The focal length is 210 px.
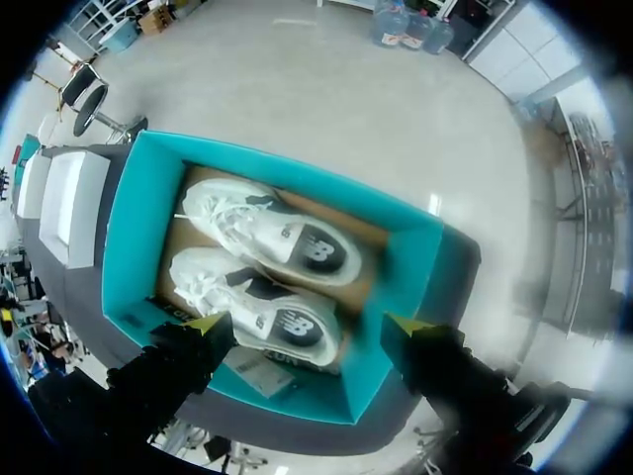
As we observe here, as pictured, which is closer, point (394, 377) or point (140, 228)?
point (140, 228)

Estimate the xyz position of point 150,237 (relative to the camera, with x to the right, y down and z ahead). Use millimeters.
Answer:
(-274, -1, 283)

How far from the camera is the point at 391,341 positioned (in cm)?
9.5

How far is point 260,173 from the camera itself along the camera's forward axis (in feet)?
0.883

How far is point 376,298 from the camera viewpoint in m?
0.306

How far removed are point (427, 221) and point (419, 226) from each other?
0.028m

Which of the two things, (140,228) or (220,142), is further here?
(140,228)

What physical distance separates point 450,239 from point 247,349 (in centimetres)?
43.5

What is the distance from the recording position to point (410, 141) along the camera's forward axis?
0.352 meters

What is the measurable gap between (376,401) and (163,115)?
32.46 inches

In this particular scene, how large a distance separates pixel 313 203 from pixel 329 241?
7.5cm

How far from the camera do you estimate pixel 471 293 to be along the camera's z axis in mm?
358

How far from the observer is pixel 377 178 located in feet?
1.148

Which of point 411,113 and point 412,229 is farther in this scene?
point 411,113

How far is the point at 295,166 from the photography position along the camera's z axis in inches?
7.80

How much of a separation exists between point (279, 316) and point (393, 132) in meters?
0.391

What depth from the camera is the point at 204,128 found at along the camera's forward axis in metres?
0.341

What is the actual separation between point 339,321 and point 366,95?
444 mm

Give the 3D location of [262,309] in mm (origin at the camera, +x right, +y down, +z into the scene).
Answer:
(-60, 89, 248)

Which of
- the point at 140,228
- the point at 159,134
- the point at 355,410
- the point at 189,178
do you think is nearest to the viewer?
the point at 159,134

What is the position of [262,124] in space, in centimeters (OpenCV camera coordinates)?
(-8.9, -21.4, 34.4)

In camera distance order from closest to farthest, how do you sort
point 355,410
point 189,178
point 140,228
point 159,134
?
point 159,134 < point 355,410 < point 140,228 < point 189,178

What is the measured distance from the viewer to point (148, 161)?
0.738 feet
